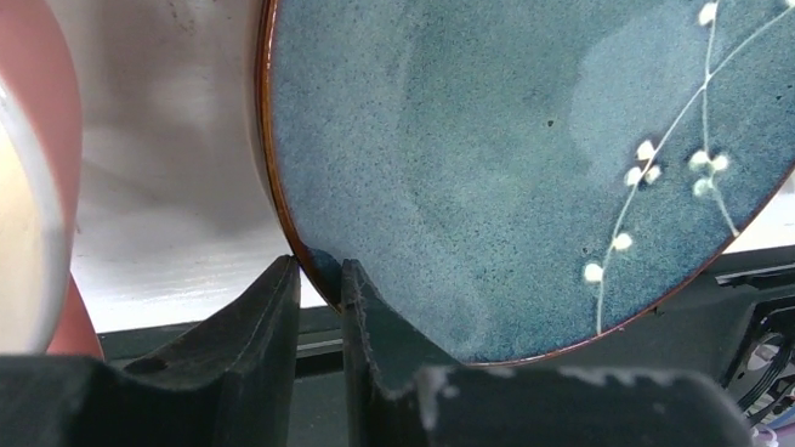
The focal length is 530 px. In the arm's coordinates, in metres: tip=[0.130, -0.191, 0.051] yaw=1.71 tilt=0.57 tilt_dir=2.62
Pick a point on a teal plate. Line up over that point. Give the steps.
Teal plate: pixel (554, 75)
Where the gripper would land: (320, 266)
Error right in the picture: about 0.081 m
Error up in the picture: about 0.046 m
Picture right, in the arm's axes = (cos(yaw), sin(yaw)) = (cos(1.71), sin(1.71)) = (-0.139, 0.990)
Picture up, in the arm's axes = (-sin(yaw), cos(yaw)) = (-0.990, -0.139)
Move = error right * picture right + error up * picture up = 0.081 * (-0.139, 0.990) + 0.046 * (-0.990, -0.139) = (-0.057, 0.074) m
Target = tip + move = (0.130, -0.191) + (-0.057, 0.074) = (0.073, -0.117) m
Distance to move = sqrt((-0.057)^2 + 0.074^2) = 0.093 m
Lined up before moving (within 0.02 m)? 0.093 >= 0.02, so no
